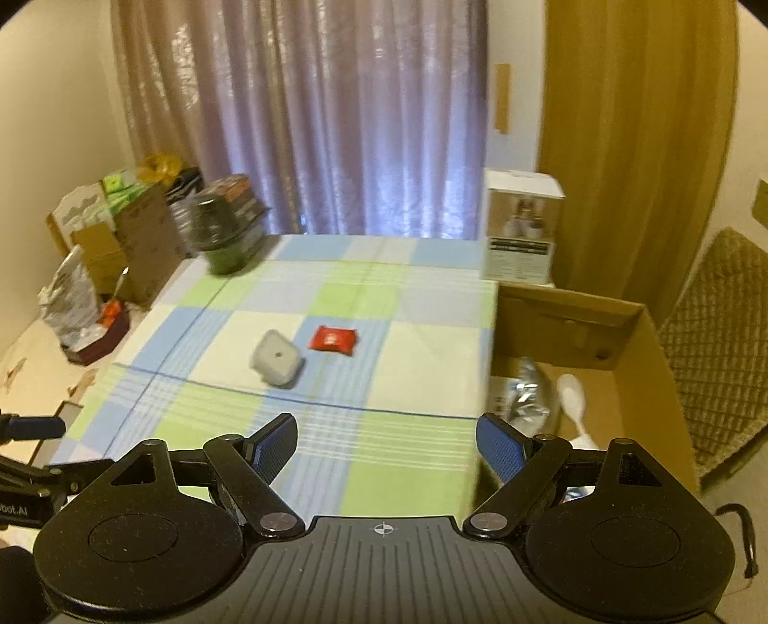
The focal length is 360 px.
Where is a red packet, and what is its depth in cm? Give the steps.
Location: (329, 339)
Endpoints: (313, 336), (355, 343)
Apparent size = √((355 − 313)² + (343 − 336)²) = 43 px
Actual size ≈ 6.7 cm
Distance from the camera = focal length × actual size / apparent size = 360 × 6.7 / 43 = 56.1 cm
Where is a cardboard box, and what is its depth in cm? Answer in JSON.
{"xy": [604, 341], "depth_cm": 43.8}
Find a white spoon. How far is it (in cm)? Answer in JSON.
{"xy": [569, 386], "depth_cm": 44.1}
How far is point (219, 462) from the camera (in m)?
0.079
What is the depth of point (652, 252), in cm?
69.4
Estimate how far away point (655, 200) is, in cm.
61.0
